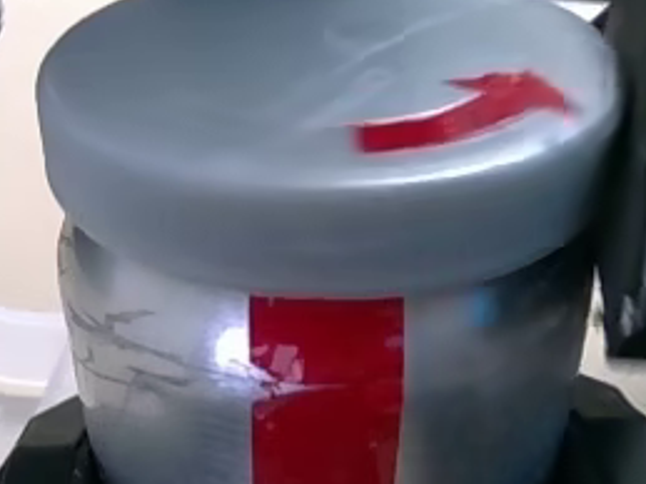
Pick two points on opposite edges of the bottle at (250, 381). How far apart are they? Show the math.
Real size ≈ 4.8 cm
Opposite edges: (78, 381), (569, 381)
Size in the image = 569 - 78 = 491 px
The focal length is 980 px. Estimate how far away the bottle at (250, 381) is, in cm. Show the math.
Depth = focal length · real size / size in the image = 980 · 4.8 / 491 = 9.6 cm
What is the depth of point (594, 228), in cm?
8.4
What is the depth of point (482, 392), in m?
0.085
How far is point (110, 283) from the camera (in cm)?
8.5
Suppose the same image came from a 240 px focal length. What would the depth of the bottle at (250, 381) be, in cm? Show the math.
Depth = focal length · real size / size in the image = 240 · 4.8 / 491 = 2.3 cm
